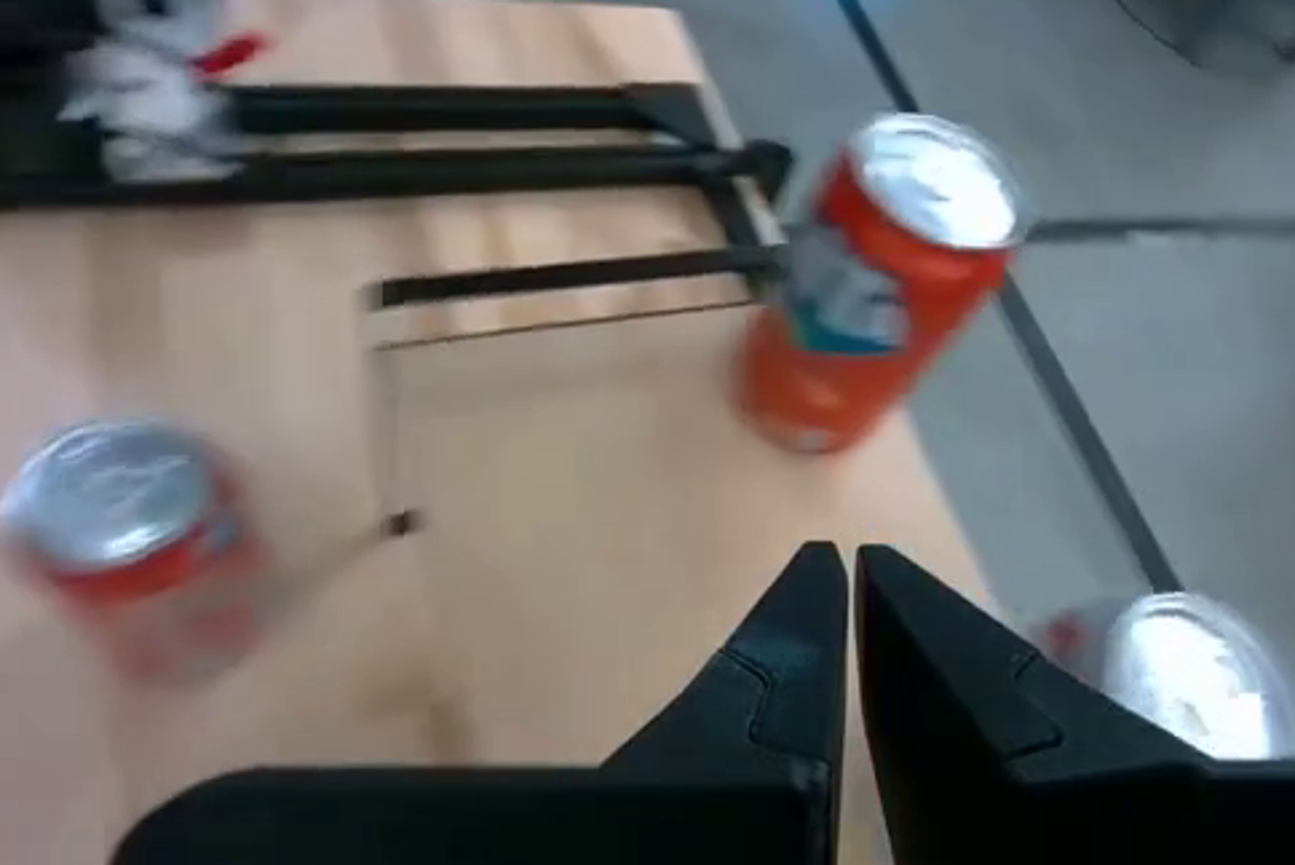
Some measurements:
- If I'm looking through this camera, how far away is the orange can at (905, 242) (centimeters)? Roughly is fine.
- ~25 cm
- Before I do anything, I need to know how wide the orange can at (905, 242) is. I need it in centimeters. Roughly is fine.
- ~6 cm
- Before I go further, how long is the orange can at (905, 242) (centimeters)? Roughly is fine.
- ~13 cm
